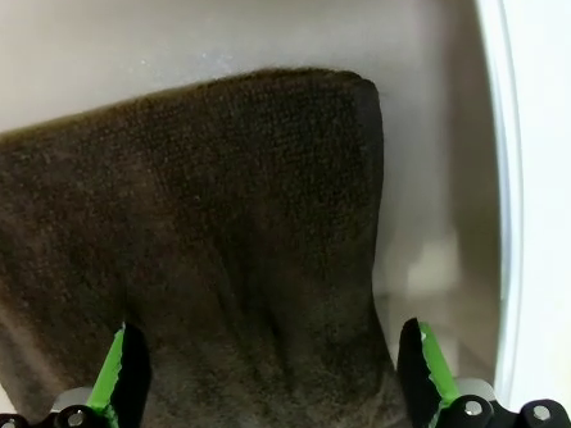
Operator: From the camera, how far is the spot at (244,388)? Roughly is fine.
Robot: 16 centimeters.
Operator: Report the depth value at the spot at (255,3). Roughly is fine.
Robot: 12 centimeters.
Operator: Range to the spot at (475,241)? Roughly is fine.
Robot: 15 centimeters.
